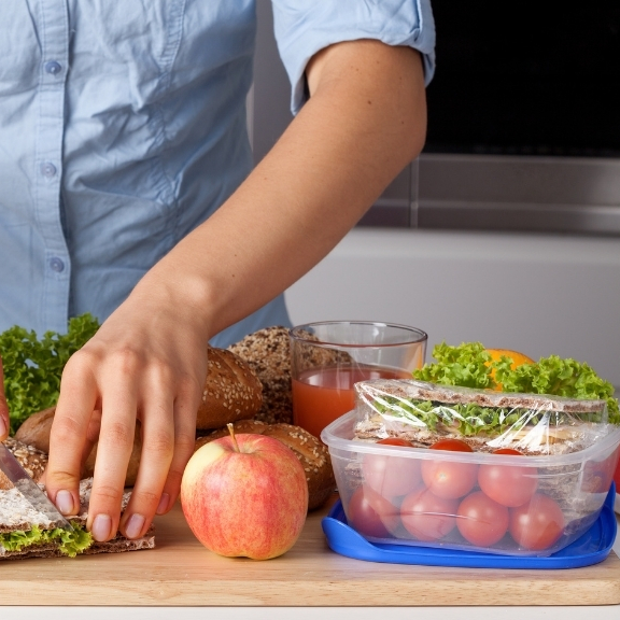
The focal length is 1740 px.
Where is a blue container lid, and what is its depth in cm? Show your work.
Pixel: (474, 560)
Edge pixels: (330, 546), (613, 544)
Span in pixels = √((613 - 330)² + (546 - 544)²) = 283 px
Real span ≈ 16.9 cm
Depth = focal length × real span / span in pixels = 1740 × 16.9 / 283 = 103.9 cm
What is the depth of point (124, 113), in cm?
137.6
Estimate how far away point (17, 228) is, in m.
1.428
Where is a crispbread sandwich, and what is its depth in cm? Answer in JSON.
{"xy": [2, 527], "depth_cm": 102.3}
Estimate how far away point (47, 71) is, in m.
1.348
